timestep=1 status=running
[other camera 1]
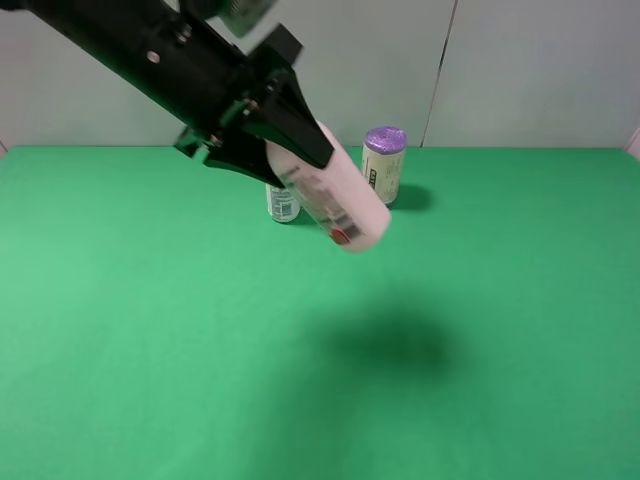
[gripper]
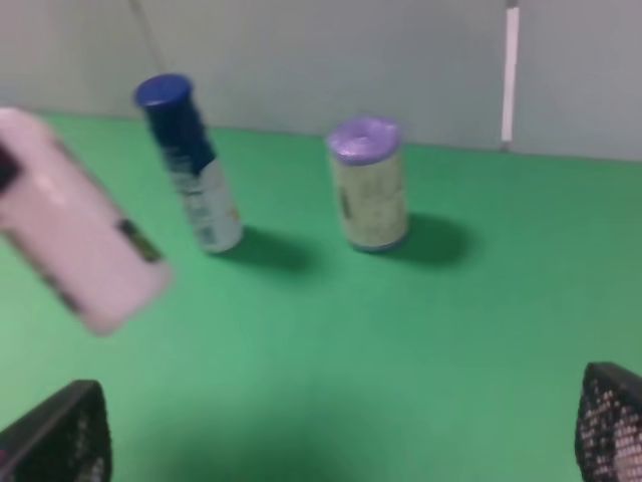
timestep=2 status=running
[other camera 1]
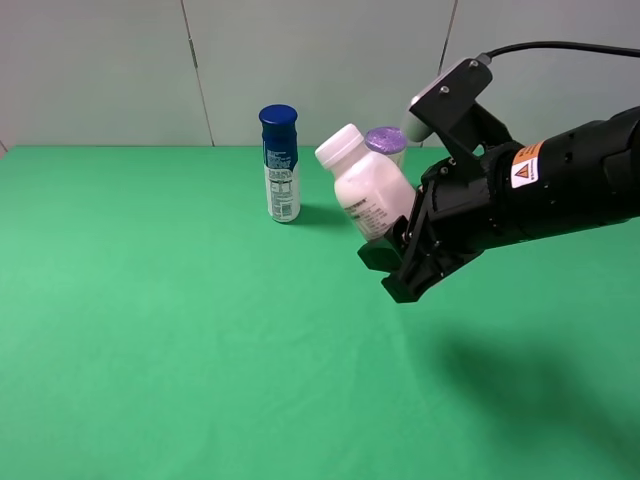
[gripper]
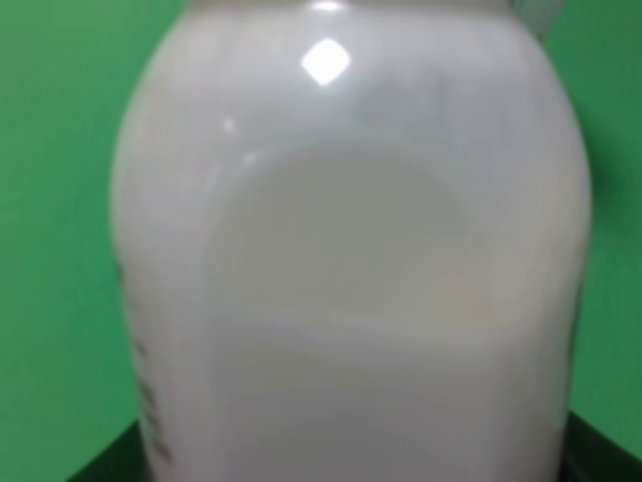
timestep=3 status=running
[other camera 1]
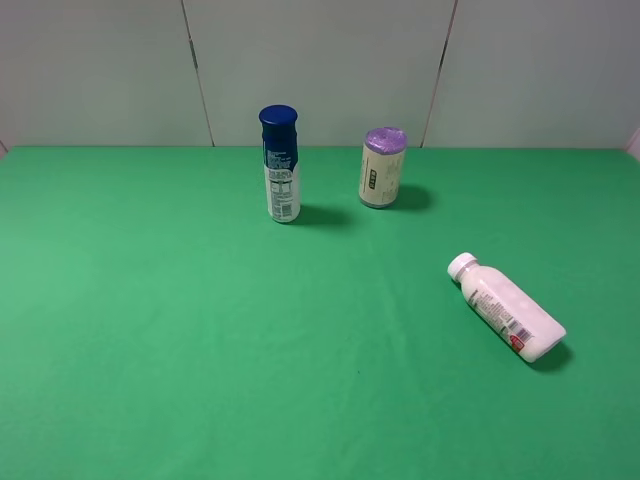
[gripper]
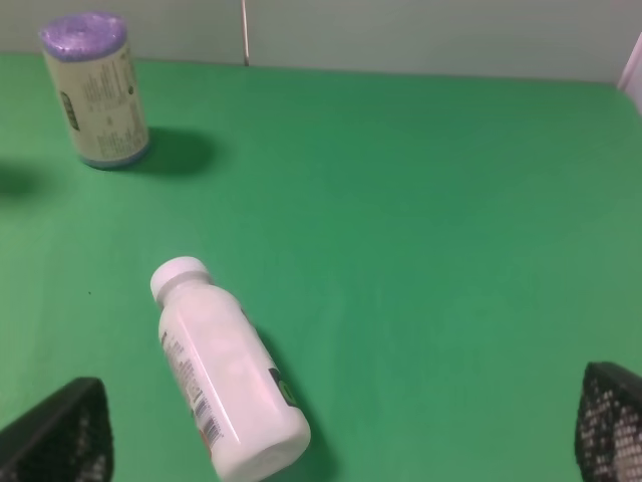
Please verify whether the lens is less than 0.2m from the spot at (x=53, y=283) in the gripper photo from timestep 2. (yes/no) no
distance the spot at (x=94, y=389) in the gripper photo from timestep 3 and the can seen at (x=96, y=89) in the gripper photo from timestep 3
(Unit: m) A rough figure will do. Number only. 0.39
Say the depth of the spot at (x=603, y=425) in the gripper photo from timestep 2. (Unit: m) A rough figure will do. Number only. 0.10
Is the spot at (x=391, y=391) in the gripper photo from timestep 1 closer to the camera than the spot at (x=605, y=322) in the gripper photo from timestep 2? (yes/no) no
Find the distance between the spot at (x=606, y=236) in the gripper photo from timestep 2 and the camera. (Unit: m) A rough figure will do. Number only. 0.32
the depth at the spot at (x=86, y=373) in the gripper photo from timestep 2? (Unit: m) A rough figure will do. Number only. 0.27
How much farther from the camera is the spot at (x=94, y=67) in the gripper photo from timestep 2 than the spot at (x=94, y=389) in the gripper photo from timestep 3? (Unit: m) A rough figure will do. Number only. 0.23
